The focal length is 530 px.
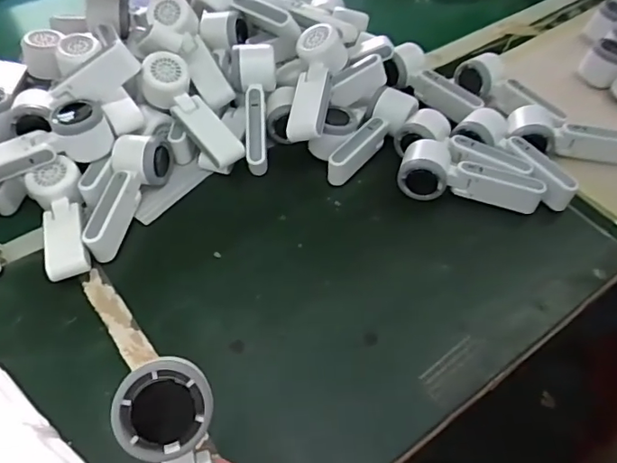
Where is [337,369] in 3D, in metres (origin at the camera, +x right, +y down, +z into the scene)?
(0.028, 0.132, 0.502)

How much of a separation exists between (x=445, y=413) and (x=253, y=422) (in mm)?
175

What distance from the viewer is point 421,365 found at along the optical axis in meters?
0.506

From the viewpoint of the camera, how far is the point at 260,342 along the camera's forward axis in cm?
51.7

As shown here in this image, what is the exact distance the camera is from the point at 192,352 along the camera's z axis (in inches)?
20.27

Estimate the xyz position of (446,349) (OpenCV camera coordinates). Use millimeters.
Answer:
(136, 116, 517)

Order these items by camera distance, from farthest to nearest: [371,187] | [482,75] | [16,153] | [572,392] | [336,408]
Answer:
[572,392], [482,75], [371,187], [16,153], [336,408]

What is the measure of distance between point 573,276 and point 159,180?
0.485m

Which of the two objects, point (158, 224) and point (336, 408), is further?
point (158, 224)

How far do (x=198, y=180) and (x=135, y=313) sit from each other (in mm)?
199

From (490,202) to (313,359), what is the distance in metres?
0.297

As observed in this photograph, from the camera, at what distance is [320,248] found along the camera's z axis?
0.591 m

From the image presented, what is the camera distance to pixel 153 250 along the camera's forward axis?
0.596 meters

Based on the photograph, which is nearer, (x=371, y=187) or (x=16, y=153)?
(x=16, y=153)

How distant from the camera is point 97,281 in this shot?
1.851 ft

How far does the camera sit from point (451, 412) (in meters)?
0.482

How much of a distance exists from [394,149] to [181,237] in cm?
28.9

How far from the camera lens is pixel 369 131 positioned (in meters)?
0.665

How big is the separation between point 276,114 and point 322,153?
0.253ft

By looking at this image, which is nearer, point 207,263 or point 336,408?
point 336,408

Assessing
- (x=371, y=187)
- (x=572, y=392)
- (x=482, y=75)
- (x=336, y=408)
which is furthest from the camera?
(x=572, y=392)

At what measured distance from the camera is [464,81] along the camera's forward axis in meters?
0.759

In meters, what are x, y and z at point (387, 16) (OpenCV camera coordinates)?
(0.162, -0.440, 1.092)
